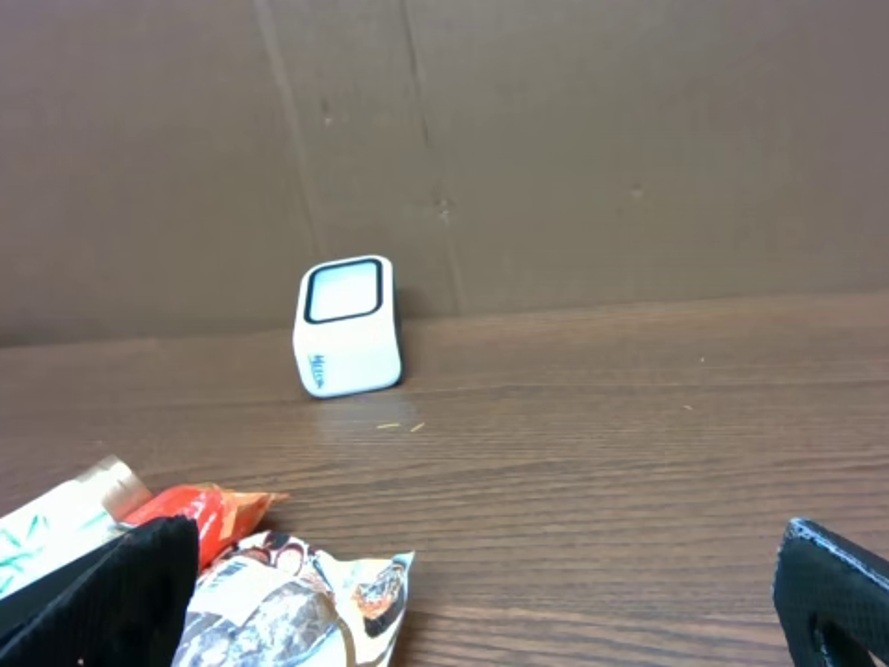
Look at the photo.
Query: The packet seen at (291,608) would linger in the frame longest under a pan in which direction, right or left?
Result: left
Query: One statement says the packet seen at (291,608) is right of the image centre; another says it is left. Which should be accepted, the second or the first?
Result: the second
